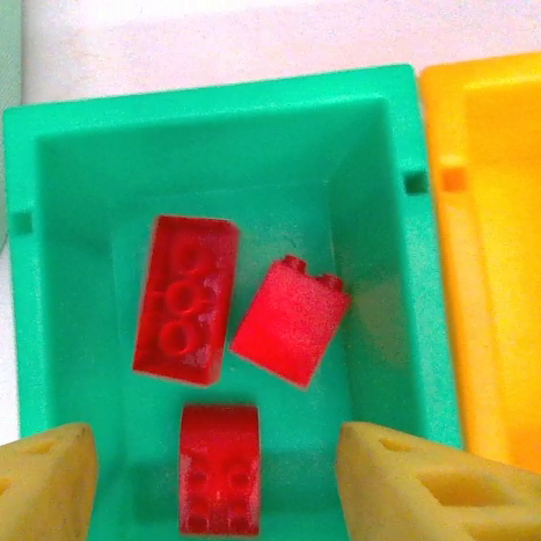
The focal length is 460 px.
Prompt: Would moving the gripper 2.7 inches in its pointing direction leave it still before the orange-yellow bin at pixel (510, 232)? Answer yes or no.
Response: yes

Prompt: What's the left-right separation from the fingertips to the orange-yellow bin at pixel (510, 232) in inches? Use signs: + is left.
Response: -5.1

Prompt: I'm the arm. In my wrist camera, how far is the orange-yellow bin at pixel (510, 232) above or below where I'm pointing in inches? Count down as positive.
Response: -0.2

